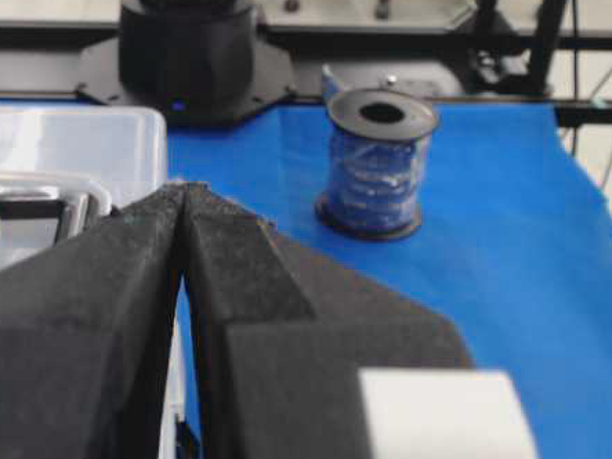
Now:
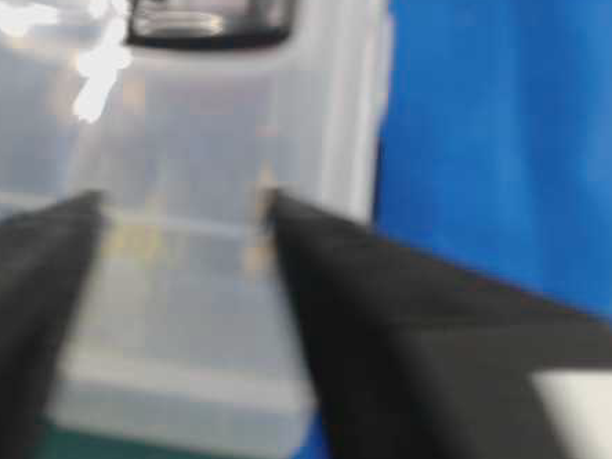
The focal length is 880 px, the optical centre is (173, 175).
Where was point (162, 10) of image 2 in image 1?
out of view
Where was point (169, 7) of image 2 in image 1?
out of view
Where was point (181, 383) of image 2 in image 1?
out of view
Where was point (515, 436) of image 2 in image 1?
on the gripper
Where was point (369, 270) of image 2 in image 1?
on the gripper
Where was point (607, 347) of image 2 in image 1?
on the gripper
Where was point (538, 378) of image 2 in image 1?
on the gripper
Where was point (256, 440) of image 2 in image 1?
out of view
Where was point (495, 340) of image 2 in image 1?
on the gripper
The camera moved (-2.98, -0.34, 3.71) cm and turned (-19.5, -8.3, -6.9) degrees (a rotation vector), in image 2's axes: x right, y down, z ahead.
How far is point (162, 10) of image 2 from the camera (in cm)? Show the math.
Match in image 1: out of view, so can't triangulate
Estimated depth: about 48.3 cm
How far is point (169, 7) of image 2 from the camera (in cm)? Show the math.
Match in image 1: out of view, so can't triangulate
Estimated depth: about 48.9 cm
